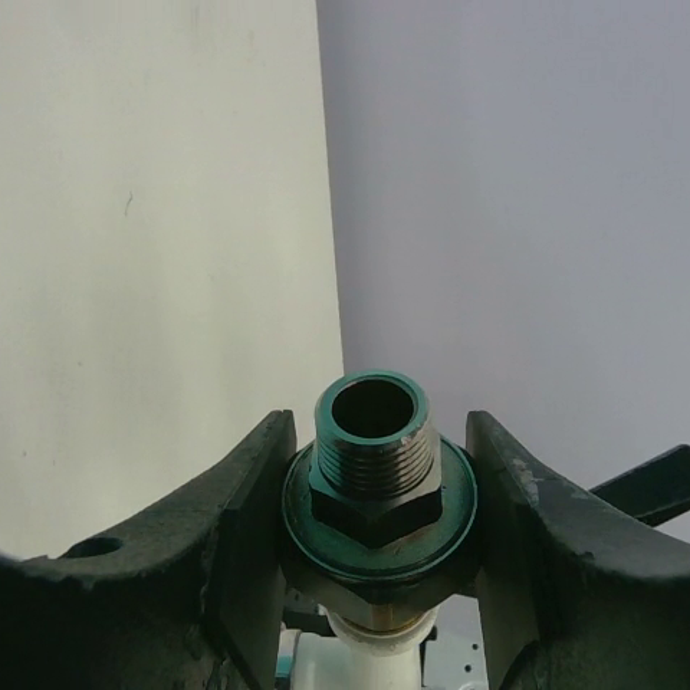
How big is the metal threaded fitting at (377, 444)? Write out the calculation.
Physical size ≈ 2.3 cm
Edge pixels: (377, 371), (377, 499)
Size in pixels = 499 − 371 = 128 px
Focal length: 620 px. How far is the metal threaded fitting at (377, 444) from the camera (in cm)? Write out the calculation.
Depth = focal length × physical size / size in pixels = 620 × 2.3 / 128 = 11.1 cm
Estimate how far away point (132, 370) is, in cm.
40.4
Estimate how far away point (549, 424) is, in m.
0.767
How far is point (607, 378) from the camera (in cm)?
73.9
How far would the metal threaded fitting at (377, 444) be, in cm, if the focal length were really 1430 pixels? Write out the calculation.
Depth = focal length × physical size / size in pixels = 1430 × 2.3 / 128 = 25.7 cm
